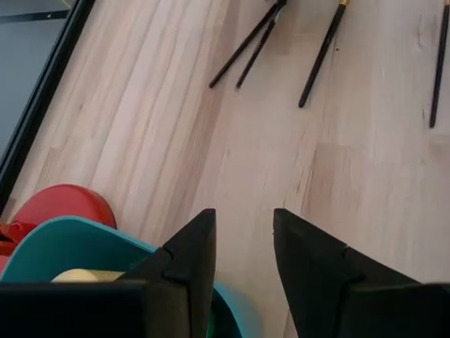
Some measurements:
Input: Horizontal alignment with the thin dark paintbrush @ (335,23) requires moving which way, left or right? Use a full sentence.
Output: Relative to my fingers, the thin dark paintbrush @ (335,23) is on my right.
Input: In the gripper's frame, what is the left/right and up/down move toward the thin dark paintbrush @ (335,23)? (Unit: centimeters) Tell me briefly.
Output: You'd move 11.7 centimeters right and 9.5 centimeters up.
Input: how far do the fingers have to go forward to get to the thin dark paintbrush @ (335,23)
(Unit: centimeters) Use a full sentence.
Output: Along the gripper's pointing direction, the thin dark paintbrush @ (335,23) lies ahead of the fingertips by 26.9 centimeters.
